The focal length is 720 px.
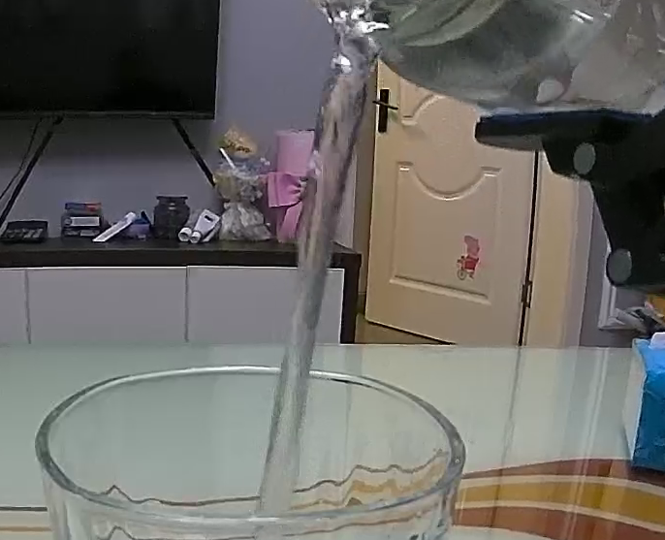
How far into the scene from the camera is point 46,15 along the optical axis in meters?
1.698

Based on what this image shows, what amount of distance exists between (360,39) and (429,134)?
8.822 ft

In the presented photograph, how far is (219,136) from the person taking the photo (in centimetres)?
196.7

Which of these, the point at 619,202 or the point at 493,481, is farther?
the point at 493,481

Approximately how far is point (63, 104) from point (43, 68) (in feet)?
0.367

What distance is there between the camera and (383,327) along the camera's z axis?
297.3 cm

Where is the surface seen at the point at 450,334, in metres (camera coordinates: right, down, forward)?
(0.448, 0.238, 2.735)

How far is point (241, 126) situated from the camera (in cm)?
197.9

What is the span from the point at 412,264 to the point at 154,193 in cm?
122.8

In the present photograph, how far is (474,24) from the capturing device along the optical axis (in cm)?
14.4

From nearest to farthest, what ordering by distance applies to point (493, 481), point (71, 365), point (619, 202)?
point (619, 202) < point (493, 481) < point (71, 365)

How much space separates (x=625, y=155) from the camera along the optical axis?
0.507 feet

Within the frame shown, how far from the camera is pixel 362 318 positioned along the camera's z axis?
121.03 inches

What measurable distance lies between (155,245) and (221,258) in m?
0.182

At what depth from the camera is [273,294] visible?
1.706 meters

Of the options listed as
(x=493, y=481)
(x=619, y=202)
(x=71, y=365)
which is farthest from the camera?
(x=71, y=365)

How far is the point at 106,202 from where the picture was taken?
75.57 inches

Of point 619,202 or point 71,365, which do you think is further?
point 71,365

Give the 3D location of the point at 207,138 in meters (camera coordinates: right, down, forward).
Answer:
(-0.333, -0.367, 1.961)

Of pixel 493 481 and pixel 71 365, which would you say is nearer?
pixel 493 481

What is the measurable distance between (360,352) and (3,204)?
1.538m

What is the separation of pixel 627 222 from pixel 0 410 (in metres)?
0.413

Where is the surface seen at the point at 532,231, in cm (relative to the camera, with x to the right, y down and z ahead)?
(69.9, -14.9, 248.4)
